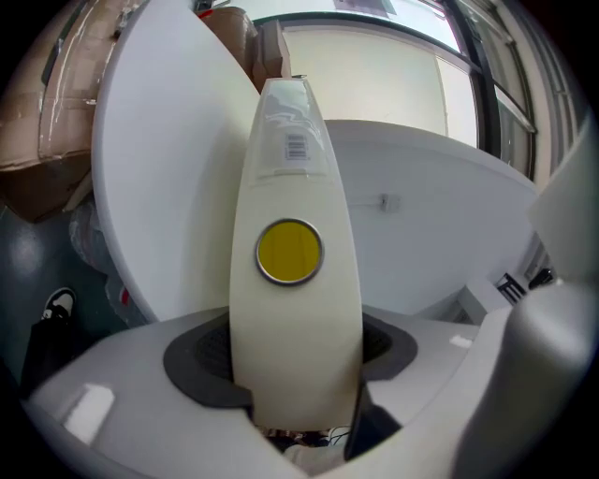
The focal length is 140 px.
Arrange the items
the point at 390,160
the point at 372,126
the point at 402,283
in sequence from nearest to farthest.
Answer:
the point at 372,126
the point at 390,160
the point at 402,283

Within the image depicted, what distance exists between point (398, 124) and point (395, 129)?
2.7 cm

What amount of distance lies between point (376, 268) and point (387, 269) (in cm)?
8.6

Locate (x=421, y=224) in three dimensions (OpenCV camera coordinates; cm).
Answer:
(68.2, -8.3, 64.3)

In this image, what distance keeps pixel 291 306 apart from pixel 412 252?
37.36 inches

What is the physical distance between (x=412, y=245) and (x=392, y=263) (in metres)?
0.160

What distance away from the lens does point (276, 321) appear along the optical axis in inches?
3.31

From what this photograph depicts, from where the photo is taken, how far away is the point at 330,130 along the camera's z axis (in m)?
0.478

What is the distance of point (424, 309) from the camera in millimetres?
1004

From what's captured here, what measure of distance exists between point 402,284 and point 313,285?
1.104 meters

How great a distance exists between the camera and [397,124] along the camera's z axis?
1.406 ft

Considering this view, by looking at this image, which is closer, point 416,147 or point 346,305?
point 346,305

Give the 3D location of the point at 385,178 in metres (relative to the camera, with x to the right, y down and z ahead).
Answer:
(0.391, -0.278, 0.560)

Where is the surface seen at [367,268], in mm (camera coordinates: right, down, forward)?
(411, 177, 799)

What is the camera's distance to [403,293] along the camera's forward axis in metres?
0.900

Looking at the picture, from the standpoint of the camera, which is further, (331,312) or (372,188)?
(372,188)

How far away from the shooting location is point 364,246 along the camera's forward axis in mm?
732

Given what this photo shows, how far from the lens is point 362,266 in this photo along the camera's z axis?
79.3 centimetres

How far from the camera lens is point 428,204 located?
23.19 inches

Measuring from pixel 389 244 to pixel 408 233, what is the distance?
0.414ft

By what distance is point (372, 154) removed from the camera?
519mm

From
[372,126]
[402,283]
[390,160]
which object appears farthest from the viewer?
[402,283]
